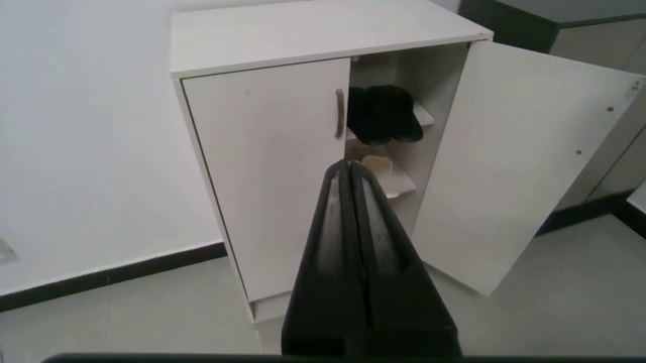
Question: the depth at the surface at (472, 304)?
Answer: Roughly 1042 millimetres.

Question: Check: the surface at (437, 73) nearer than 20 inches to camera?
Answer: No.

